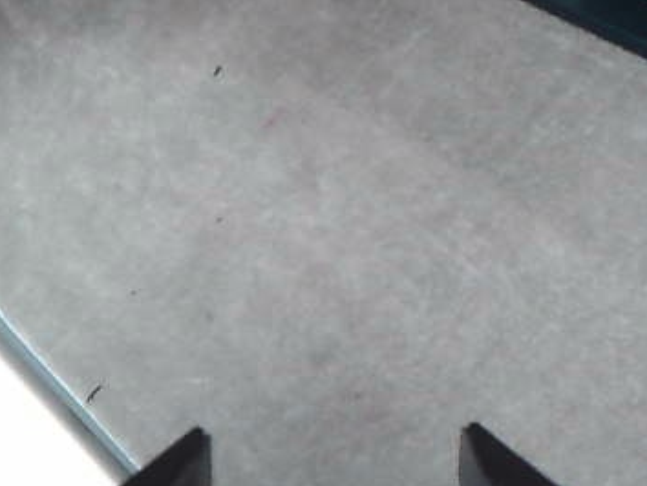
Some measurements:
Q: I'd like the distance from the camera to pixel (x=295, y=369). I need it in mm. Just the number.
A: 323
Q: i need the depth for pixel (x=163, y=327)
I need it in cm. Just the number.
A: 35.2
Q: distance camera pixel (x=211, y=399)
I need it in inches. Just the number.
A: 13.1
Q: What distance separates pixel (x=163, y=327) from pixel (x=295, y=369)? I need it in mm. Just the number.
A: 65
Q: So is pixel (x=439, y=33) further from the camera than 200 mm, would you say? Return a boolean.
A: true
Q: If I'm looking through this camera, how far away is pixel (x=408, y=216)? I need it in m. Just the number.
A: 0.330
